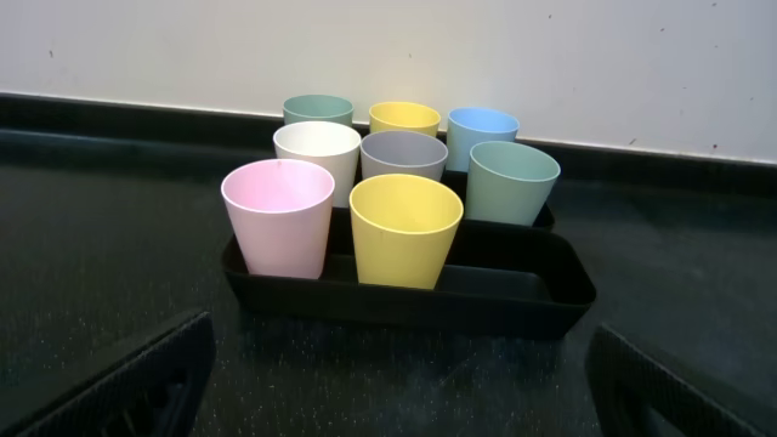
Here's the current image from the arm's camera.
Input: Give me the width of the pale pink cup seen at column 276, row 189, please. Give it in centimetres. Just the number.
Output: 6.5
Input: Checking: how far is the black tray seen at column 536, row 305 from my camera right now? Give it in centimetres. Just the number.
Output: 25.5
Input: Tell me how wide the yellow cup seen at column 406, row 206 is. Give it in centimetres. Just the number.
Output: 6.4
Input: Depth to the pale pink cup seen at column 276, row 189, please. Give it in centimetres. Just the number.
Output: 29.7
